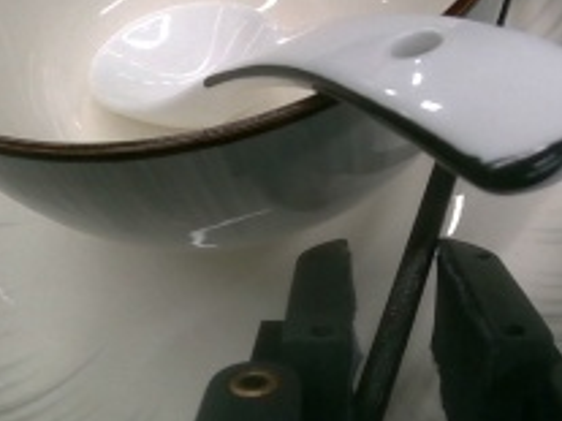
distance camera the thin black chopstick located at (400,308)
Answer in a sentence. The distance from the camera to the thin black chopstick located at (400,308) is 8.9 cm.
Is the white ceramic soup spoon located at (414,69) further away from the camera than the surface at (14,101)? No
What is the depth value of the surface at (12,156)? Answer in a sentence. In camera coordinates, the surface at (12,156) has a depth of 7.9 cm.
